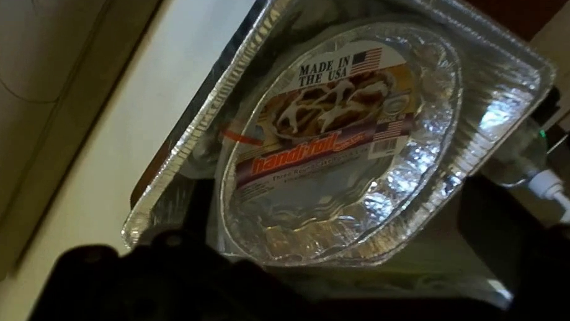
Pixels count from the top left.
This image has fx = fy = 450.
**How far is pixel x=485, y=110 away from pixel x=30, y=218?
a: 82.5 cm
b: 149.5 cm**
a

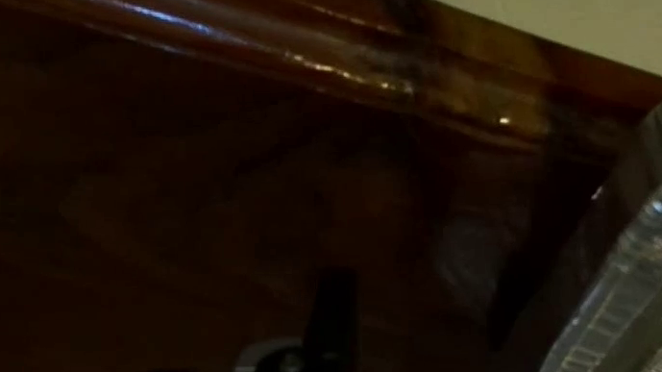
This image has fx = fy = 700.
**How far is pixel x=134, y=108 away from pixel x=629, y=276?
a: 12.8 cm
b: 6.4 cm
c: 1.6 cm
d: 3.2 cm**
a

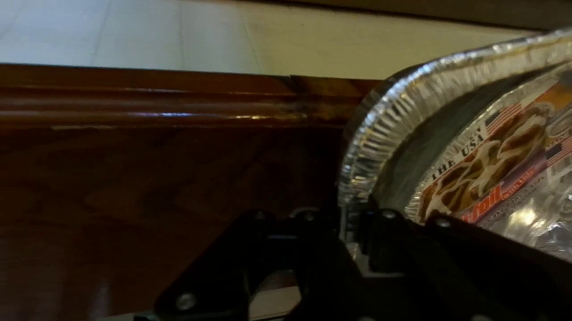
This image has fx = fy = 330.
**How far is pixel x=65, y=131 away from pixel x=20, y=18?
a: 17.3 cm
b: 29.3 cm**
b

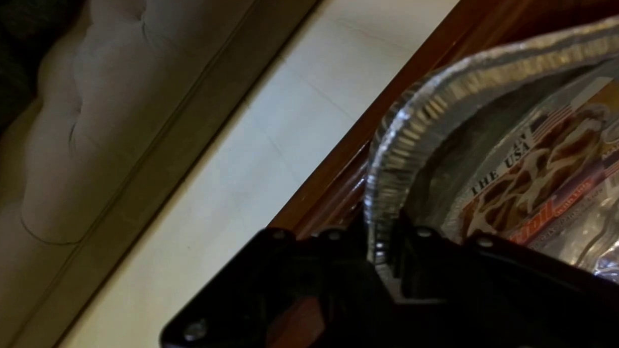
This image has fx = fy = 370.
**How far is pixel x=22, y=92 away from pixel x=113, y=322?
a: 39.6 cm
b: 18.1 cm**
a

